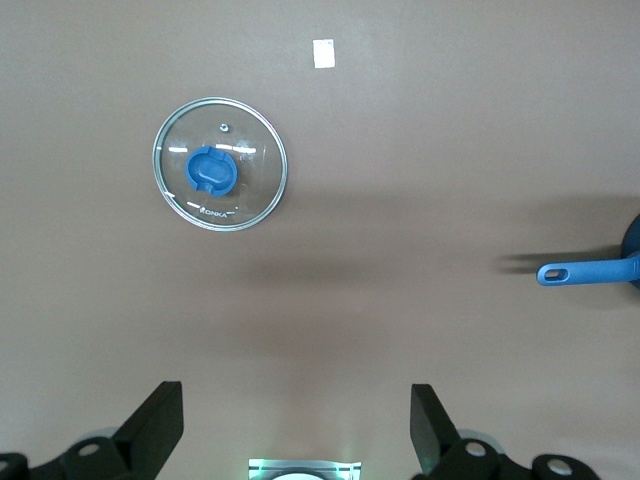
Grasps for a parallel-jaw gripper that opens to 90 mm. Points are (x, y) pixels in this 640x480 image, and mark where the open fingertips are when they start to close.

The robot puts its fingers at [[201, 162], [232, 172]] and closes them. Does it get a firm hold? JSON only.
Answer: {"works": false, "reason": "too_narrow"}

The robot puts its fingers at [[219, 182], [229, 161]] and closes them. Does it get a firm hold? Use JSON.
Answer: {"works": false, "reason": "too_narrow"}

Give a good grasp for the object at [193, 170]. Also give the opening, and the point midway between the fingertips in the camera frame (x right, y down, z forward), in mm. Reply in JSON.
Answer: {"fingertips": [[198, 139], [234, 196]], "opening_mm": 82, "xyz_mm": [-135, -96, 492]}

